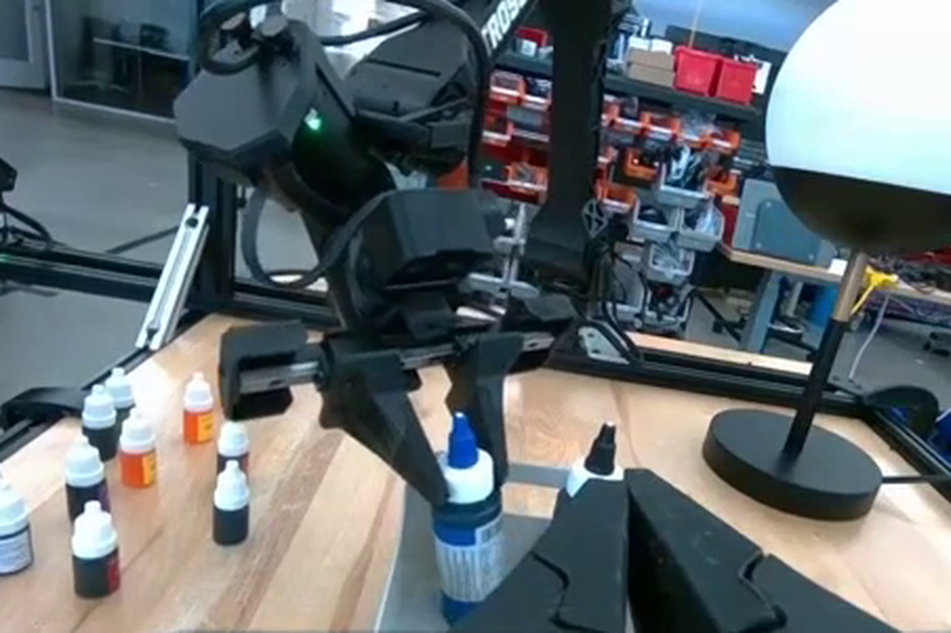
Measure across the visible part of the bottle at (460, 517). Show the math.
Physical size ≈ 3.2 cm
Opposite edges: (435, 519), (500, 514)
Size in the image = sqrt((500 - 435)^2 + (519 - 514)^2) = 65 px
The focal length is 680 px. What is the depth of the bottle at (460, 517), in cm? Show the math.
Depth = focal length * physical size / size in the image = 680 * 3.2 / 65 = 33.5 cm
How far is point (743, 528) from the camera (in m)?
0.51
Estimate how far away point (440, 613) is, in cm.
34.6
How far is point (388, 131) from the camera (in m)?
0.35
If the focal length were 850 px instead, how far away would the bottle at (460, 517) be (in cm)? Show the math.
Depth = focal length * physical size / size in the image = 850 * 3.2 / 65 = 41.8 cm
